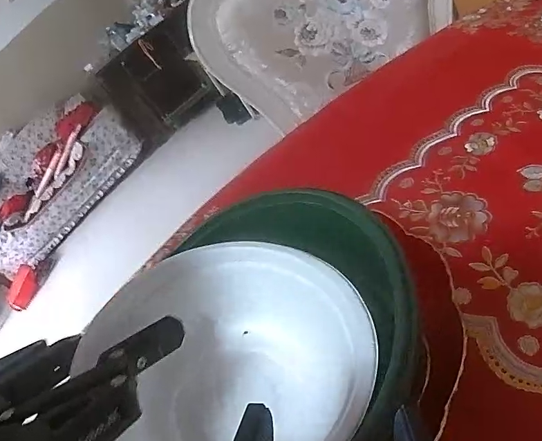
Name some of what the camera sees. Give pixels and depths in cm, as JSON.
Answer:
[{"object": "white plate", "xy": [242, 349], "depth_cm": 20.3}, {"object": "green plate", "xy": [393, 280], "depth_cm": 16.3}, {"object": "red plate", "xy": [442, 321], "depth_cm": 16.7}]

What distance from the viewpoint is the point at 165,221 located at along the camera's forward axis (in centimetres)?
233.2

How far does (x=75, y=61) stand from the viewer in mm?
3443

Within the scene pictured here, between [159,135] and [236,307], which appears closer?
[236,307]

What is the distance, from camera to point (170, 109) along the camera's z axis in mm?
3242

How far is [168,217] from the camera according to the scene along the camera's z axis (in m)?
2.338

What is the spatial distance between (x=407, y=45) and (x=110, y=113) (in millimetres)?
2881

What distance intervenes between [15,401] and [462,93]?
0.426 m

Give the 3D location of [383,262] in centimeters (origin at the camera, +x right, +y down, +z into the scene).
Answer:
(4.7, 1.7, 17.3)

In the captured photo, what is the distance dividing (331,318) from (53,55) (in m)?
4.094

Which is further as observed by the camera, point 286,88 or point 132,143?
point 132,143

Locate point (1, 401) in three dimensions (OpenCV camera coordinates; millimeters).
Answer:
(-137, 79, 166)

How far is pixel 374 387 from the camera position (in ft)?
0.468

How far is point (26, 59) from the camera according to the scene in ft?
10.677

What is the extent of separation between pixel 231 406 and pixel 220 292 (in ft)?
0.184

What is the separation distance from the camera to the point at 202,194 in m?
2.291

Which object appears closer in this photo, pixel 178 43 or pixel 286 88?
pixel 286 88

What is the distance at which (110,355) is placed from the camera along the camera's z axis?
0.605 feet
